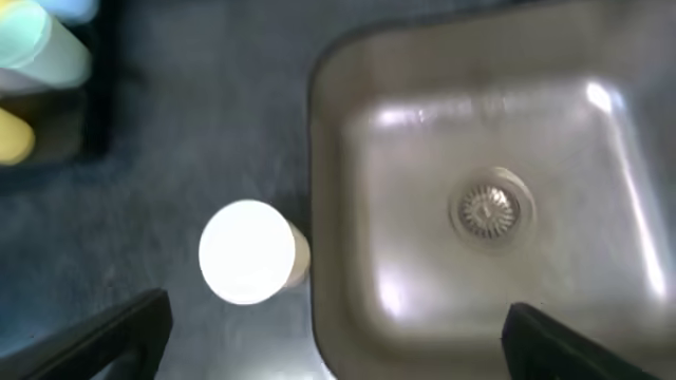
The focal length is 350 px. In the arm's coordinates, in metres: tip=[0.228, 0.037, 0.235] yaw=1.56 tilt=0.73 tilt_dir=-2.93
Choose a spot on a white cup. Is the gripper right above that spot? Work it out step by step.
White cup: pixel (255, 247)
Going straight down, the gripper lands at: (386, 277)
Error right in the picture ≈ -0.088 m
Error up in the picture ≈ 0.022 m
Picture right, in the arm's axes = (cos(yaw), sin(yaw)) = (cos(1.56), sin(1.56)) = (0.011, 1.000)
Picture up, in the arm's axes = (-sin(yaw), cos(yaw)) = (-1.000, 0.011)
Move = error right × picture right + error up × picture up = -0.088 × (0.011, 1.000) + 0.022 × (-1.000, 0.011) = (-0.023, -0.088) m
New position = tip + move = (0.228, 0.037) + (-0.023, -0.088) = (0.205, -0.051) m
Length of the move = √((-0.023)² + (-0.088)²) = 0.091 m
Lined up (within 0.02 m)? 0.091 ≥ 0.02, so no
